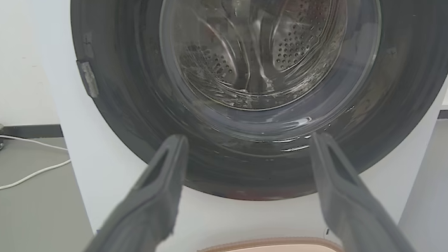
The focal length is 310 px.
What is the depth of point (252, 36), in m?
0.470
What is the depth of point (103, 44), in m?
0.371
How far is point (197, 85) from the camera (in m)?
0.476
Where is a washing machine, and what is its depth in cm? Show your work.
Location: (249, 21)
Opposite edges: (51, 83), (443, 83)
Size in the image = 443 - 51 = 392 px
True size ≈ 53.8 cm
Distance = focal length · true size / size in the image = 310 · 53.8 / 392 = 42.5 cm
